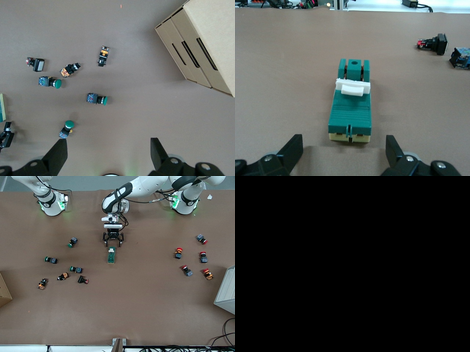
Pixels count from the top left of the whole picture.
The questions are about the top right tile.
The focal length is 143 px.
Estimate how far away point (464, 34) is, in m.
0.43
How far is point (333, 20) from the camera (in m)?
0.51
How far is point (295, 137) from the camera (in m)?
0.14
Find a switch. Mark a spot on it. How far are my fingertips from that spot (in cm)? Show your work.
Where the fingertips would meet: pixel (344, 143), depth ≈ 16.4 cm
Switch: pixel (351, 110), depth ≈ 15.2 cm
Forward = object depth − fingertip depth = 15.2 − 16.4 = -1.2 cm
Right of the fingertips ≈ 0.8 cm
Down from the fingertips ≈ -4.0 cm
Total distance = √(forward² + right² + down²) = √((-1.2)² + 0.8² + (-4.0)²) = 4.3 cm
